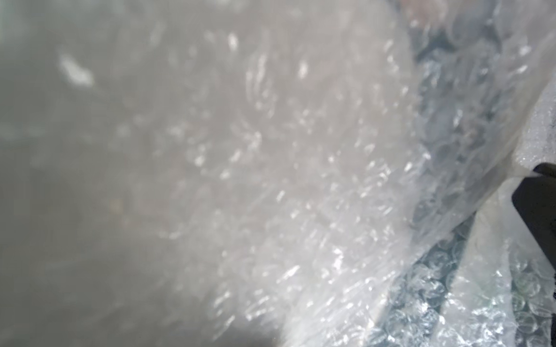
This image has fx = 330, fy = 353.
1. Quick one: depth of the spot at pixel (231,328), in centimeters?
It's roughly 7.9 cm from the lens.
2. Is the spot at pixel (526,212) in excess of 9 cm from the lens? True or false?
true
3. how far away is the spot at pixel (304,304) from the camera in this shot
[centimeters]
It's roughly 9.5 cm from the lens.
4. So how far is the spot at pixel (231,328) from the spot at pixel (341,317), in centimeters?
Estimated: 4.7 cm.
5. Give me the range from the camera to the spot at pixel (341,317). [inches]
I'd say 4.4 in.
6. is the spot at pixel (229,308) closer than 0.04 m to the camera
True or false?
false
